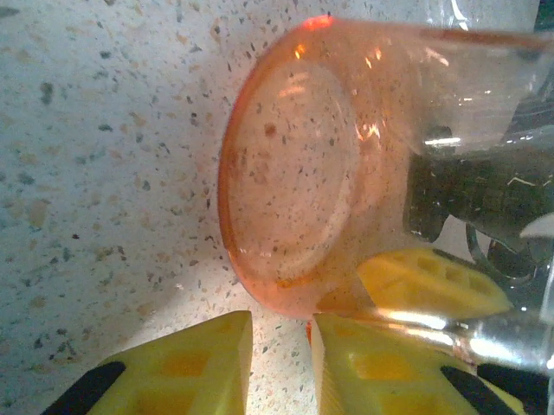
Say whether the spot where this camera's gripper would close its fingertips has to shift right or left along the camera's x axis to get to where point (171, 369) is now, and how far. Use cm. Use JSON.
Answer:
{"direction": "left", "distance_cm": 2.2}

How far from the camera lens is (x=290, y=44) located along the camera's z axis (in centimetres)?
11.7

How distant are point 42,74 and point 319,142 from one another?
98 millimetres

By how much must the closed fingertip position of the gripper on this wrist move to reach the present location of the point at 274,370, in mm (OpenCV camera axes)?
(-2, 37, 52)

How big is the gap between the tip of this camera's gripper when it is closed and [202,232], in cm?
3.7

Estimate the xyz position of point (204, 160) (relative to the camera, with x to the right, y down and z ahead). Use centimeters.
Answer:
(-2.1, -1.4, 9.9)

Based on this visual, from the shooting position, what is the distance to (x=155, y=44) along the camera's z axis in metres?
0.082

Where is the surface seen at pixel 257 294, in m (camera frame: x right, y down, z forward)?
(-0.007, 0.033, 0.127)

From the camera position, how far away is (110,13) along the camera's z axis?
2.87 inches

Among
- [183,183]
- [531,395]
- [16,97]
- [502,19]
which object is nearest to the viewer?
[16,97]

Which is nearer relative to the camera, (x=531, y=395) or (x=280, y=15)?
(x=280, y=15)

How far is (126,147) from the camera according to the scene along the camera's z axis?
81 mm

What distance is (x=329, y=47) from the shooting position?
0.436ft

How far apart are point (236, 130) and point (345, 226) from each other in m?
0.086

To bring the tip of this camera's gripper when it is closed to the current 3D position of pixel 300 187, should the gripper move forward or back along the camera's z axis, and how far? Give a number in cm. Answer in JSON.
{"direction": "forward", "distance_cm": 4.3}

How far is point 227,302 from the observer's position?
116mm

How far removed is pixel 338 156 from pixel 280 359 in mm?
94

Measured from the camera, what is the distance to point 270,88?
11.3 centimetres

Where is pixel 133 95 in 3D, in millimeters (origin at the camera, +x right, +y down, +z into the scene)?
(-34, -27, 80)

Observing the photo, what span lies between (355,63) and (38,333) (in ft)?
0.484

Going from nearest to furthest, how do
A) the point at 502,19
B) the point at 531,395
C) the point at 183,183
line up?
1. the point at 183,183
2. the point at 531,395
3. the point at 502,19

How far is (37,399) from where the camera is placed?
7.6 cm

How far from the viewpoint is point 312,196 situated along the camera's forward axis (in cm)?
14.3

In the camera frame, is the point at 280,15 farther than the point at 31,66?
Yes

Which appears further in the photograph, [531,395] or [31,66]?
[531,395]

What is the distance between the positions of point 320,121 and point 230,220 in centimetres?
5.8

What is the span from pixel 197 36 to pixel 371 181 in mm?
115
